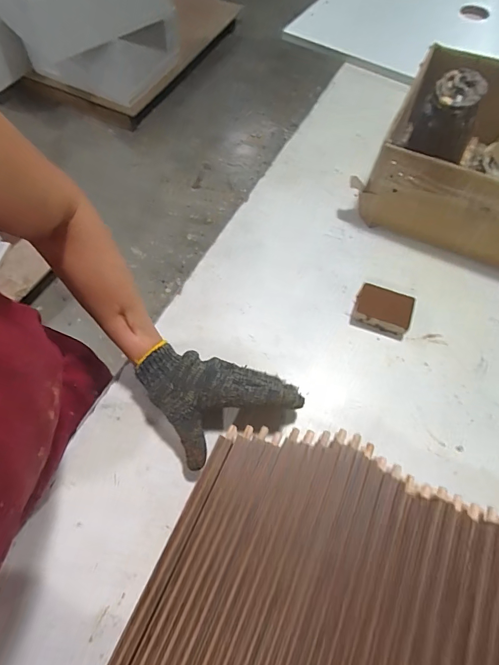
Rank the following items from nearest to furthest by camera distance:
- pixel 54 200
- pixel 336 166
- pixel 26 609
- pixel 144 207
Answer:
pixel 54 200, pixel 26 609, pixel 336 166, pixel 144 207

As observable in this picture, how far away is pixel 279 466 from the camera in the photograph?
1.294ft

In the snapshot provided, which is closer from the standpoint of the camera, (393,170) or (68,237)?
(68,237)

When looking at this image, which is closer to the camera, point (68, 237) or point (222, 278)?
point (68, 237)

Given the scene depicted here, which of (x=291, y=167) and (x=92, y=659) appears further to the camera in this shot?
(x=291, y=167)

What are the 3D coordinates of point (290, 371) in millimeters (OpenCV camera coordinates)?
(51, 48, 494)

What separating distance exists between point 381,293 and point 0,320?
1.434 ft

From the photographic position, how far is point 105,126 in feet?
6.512

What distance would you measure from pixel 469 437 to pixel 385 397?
0.324ft

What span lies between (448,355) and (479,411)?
2.96 inches

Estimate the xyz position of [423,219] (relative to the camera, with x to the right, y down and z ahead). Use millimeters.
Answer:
(241, -158, 557)

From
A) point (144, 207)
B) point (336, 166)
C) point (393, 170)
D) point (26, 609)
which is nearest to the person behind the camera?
point (26, 609)

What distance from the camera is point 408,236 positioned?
589 millimetres

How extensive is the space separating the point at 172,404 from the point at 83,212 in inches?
8.45

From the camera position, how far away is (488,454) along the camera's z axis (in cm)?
45.6

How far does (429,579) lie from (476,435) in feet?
0.587

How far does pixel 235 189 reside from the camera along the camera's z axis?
6.040 feet

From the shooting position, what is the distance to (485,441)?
0.462 meters

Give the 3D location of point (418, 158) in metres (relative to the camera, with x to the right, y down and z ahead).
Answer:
(0.209, -0.218, 0.498)

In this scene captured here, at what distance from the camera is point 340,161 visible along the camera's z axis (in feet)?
2.173

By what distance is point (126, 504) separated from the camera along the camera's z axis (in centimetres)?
41.9

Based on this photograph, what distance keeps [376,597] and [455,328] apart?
0.333 metres

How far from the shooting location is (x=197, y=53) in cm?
185.8
